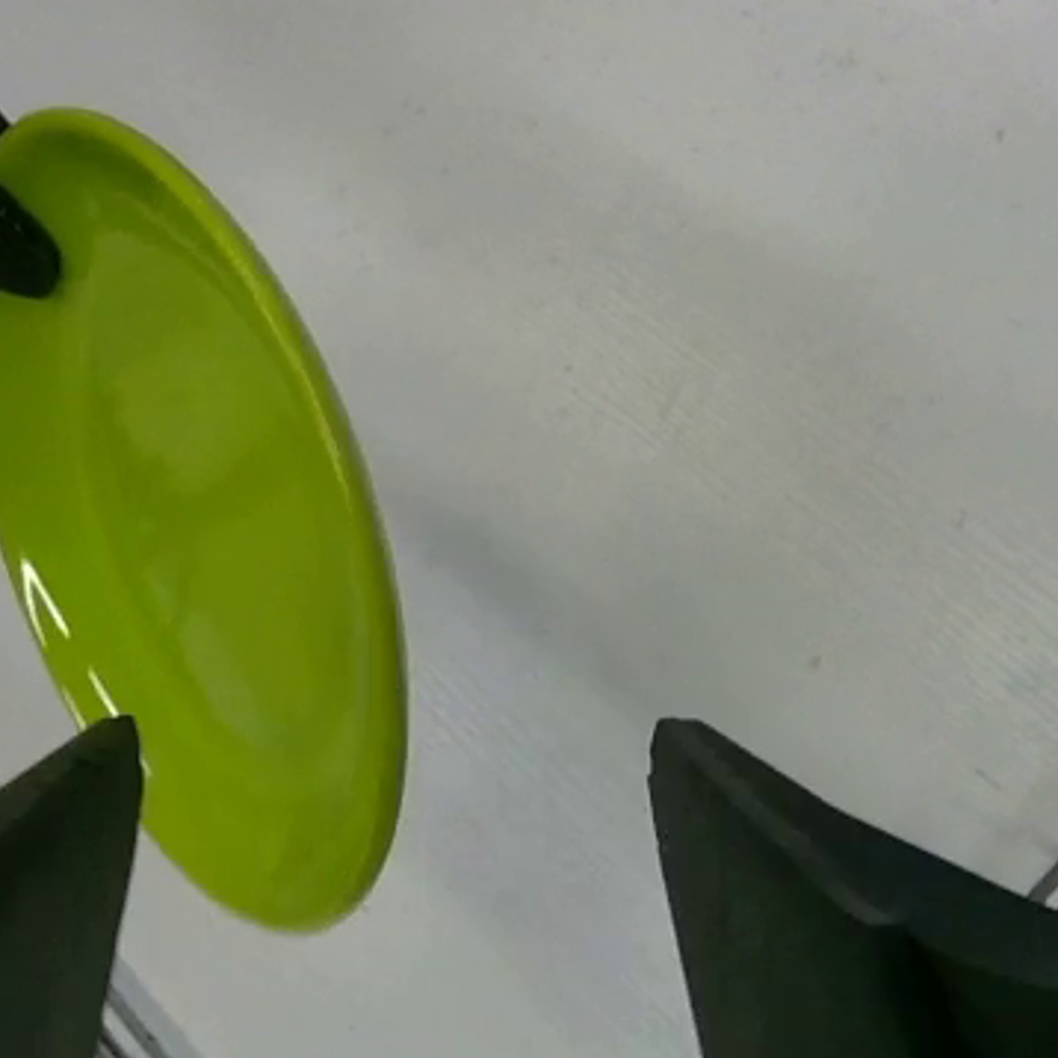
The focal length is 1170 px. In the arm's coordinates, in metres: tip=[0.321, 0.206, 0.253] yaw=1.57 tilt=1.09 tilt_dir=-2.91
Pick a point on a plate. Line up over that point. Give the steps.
Plate: pixel (190, 500)
Going straight down, the gripper lands at: (730, 774)
Error right in the picture ≈ -0.079 m
Error up in the picture ≈ 0.058 m
Picture right, in the arm's axes = (cos(yaw), sin(yaw)) = (cos(1.57), sin(1.57)) = (0.001, 1.000)
Picture up, in the arm's axes = (-sin(yaw), cos(yaw)) = (-1.000, 0.001)
Move = error right × picture right + error up × picture up = -0.079 × (0.001, 1.000) + 0.058 × (-1.000, 0.001) = (-0.058, -0.079) m
New position = tip + move = (0.321, 0.206) + (-0.058, -0.079) = (0.263, 0.127) m
Distance to move = √((-0.058)² + (-0.079)²) = 0.098 m
Lined up already (within 0.02 m)? 0.098 ≥ 0.02, so no
